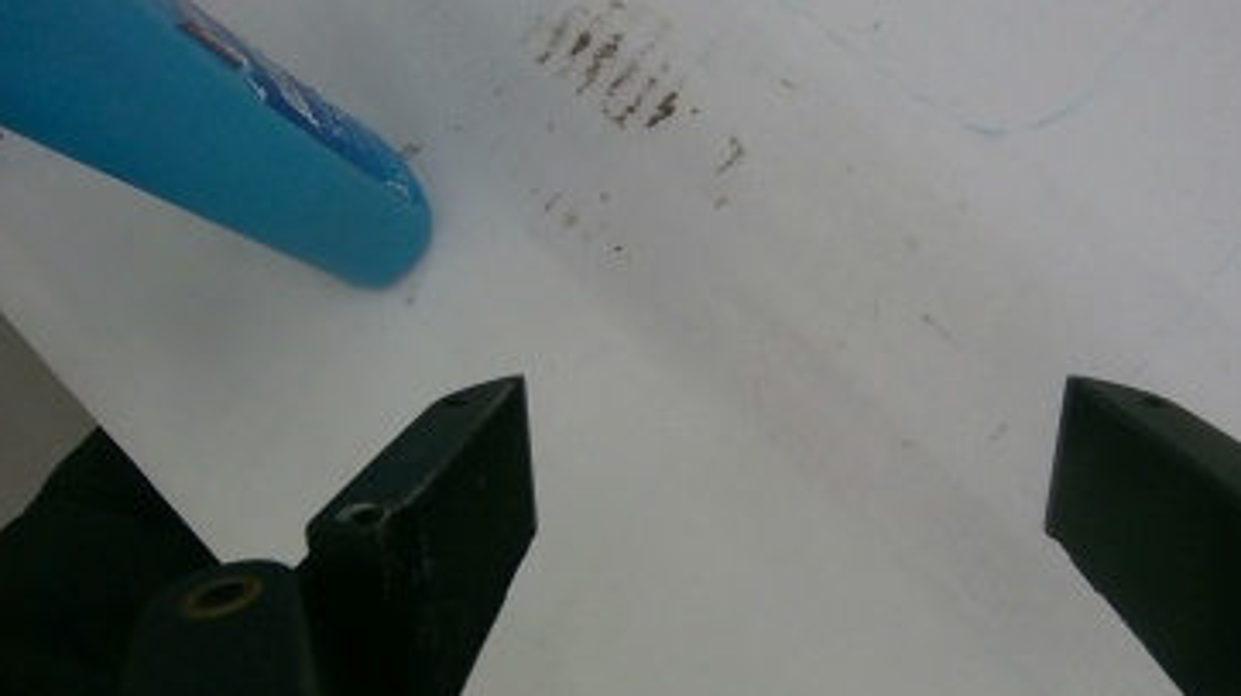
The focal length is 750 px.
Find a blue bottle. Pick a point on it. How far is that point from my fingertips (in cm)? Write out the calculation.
Where the fingertips would meet: pixel (781, 423), depth ≈ 11.2 cm
Blue bottle: pixel (135, 87), depth ≈ 16.6 cm
Ahead = object depth - fingertip depth = 16.6 - 11.2 = 5.4 cm
Right of the fingertips ≈ -14.0 cm
Down from the fingertips ≈ -7.2 cm
Distance = √(ahead² + right² + down²) = √(5.4² + (-14.0)² + (-7.2)²) = 16.6 cm
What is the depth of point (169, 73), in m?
0.171
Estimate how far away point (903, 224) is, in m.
0.260
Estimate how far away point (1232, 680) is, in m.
0.072
